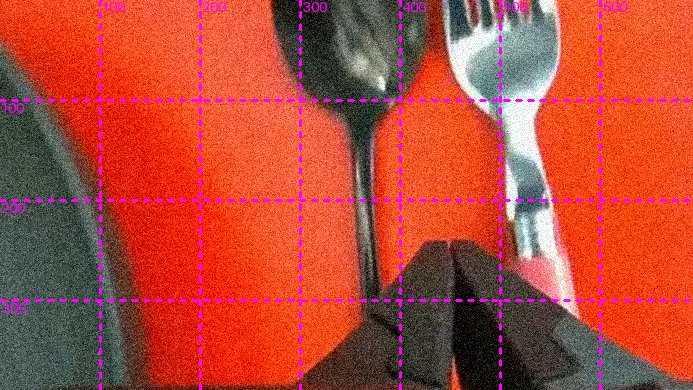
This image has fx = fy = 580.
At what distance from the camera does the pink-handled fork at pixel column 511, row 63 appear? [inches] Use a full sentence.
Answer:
From the viewpoint of this photo, the pink-handled fork at pixel column 511, row 63 is 5.3 inches away.
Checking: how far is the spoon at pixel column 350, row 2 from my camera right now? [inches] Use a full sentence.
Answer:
The estimated depth of the spoon at pixel column 350, row 2 from the camera is 5.6 inches.
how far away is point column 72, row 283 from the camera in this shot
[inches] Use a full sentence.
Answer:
Along the camera's viewing axis, point column 72, row 283 is 6.5 inches out.
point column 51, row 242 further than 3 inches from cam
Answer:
yep
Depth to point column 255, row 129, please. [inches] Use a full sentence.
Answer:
The distance from the camera to point column 255, row 129 comes out to 6.3 inches.
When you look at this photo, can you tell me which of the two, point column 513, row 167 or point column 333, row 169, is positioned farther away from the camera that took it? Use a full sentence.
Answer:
Of the two, point column 513, row 167 and point column 333, row 169, the farther is point column 333, row 169.
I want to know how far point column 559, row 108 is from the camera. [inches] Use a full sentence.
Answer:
Judging by eye, point column 559, row 108 is 5.3 inches from the camera.
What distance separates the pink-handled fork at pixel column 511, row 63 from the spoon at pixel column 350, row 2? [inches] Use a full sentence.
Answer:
The straight-line distance between the pink-handled fork at pixel column 511, row 63 and the spoon at pixel column 350, row 2 is 1.7 inches.
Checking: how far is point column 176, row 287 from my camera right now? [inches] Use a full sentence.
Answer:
In this image, the depth of point column 176, row 287 is roughly 6.3 inches.
